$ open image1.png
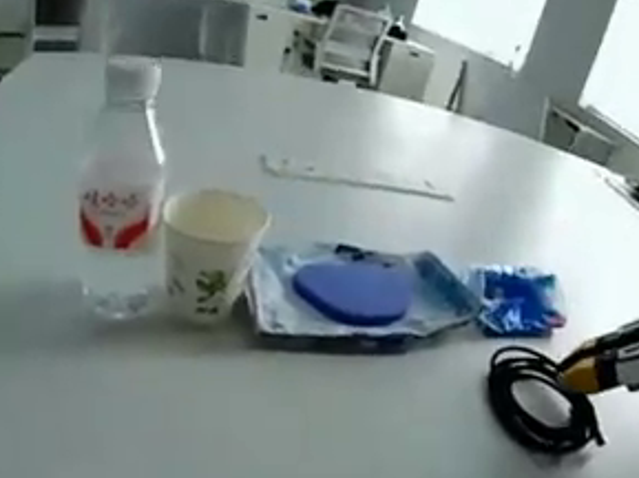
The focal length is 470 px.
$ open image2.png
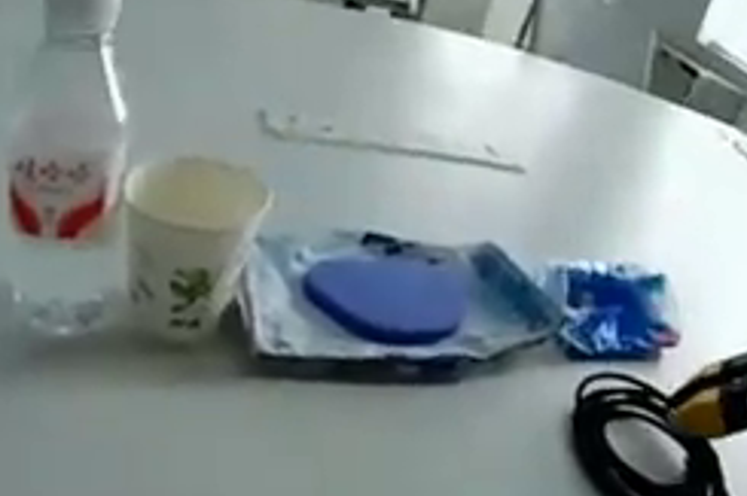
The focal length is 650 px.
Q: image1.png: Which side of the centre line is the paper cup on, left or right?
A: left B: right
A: A: left
